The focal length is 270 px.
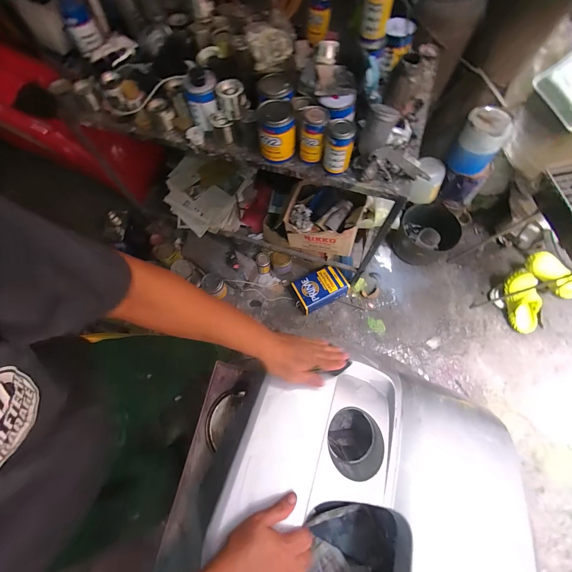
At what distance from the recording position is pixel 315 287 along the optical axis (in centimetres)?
137.1

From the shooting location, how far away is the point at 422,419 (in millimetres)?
639

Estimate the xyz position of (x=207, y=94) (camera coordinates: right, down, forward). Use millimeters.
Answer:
(-226, -553, 790)

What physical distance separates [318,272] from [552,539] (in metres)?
1.449

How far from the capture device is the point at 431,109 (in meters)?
1.156

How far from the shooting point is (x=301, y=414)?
0.494m

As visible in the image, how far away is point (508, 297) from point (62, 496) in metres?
1.655

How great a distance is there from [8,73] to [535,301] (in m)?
2.559

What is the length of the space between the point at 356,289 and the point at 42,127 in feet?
5.650

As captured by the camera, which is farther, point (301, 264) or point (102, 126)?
point (301, 264)

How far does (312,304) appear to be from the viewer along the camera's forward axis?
4.380 feet

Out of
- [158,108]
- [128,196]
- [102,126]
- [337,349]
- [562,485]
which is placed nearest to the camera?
[337,349]

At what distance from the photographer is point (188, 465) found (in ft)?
1.894

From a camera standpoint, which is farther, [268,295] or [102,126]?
[268,295]

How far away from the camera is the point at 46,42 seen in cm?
140.7

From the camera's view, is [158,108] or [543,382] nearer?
[158,108]

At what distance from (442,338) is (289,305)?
2.596 feet

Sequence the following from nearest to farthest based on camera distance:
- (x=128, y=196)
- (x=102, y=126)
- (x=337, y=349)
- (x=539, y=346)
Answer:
1. (x=337, y=349)
2. (x=102, y=126)
3. (x=539, y=346)
4. (x=128, y=196)

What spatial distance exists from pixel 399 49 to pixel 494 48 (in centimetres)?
35.0

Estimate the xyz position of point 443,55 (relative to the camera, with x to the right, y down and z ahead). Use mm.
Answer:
(570, -834, 989)

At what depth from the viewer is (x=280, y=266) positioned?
1441mm

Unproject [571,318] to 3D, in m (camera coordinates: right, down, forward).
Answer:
(1.426, 0.162, 1.363)

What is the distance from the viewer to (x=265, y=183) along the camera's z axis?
4.562 ft
